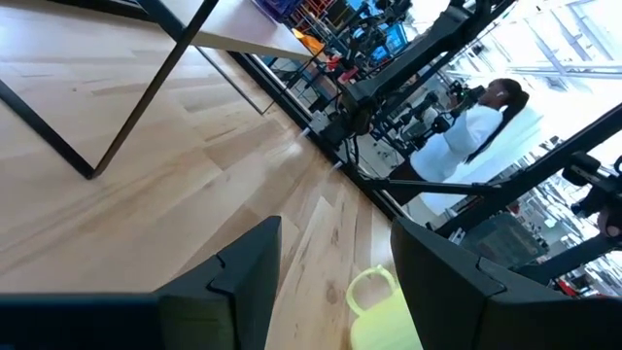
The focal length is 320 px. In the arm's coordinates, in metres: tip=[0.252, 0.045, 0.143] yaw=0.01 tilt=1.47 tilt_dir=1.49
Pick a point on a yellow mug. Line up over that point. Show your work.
Yellow mug: pixel (383, 310)
Where the gripper would land: below the picture
Error right in the picture ≈ 0.188 m
Error up in the picture ≈ 0.137 m
Picture right, in the arm's axes = (cos(yaw), sin(yaw)) = (cos(0.01), sin(0.01)) = (1.000, 0.010)
Picture up, in the arm's axes = (-sin(yaw), cos(yaw)) = (-0.010, 1.000)
Move = error right × picture right + error up × picture up = 0.188 × (1.000, 0.010) + 0.137 × (-0.010, 1.000) = (0.187, 0.139) m
New position = tip + move = (0.252, 0.045) + (0.187, 0.139) = (0.439, 0.184) m
Length of the move = √(0.187² + 0.139²) = 0.233 m
Lined up already (within 0.02 m)? 0.233 ≥ 0.02, so no
